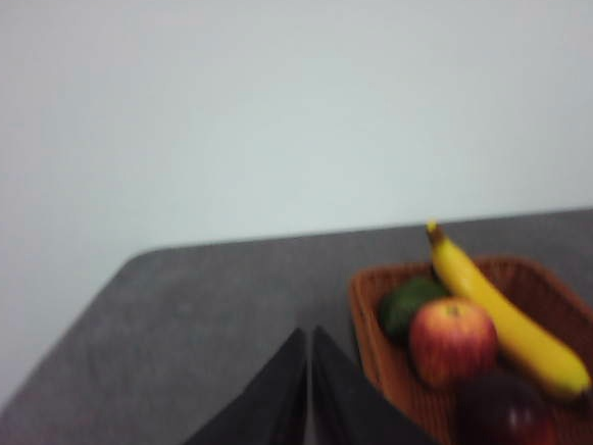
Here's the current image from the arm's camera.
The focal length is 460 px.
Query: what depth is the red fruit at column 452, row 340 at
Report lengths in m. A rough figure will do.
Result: 0.35
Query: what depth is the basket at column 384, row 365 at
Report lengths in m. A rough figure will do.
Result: 0.35
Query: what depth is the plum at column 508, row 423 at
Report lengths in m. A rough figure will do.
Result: 0.28
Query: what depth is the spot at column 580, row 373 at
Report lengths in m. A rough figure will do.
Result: 0.33
